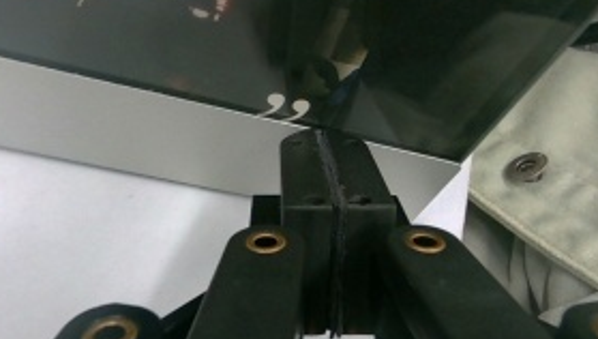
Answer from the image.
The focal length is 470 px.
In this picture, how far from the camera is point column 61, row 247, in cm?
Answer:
10.6
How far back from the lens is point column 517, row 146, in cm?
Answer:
20.2
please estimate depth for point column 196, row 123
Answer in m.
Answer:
0.093
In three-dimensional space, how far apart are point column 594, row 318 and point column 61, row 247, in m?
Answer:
0.105
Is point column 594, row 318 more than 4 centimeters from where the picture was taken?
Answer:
yes
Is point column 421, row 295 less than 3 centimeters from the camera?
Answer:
no
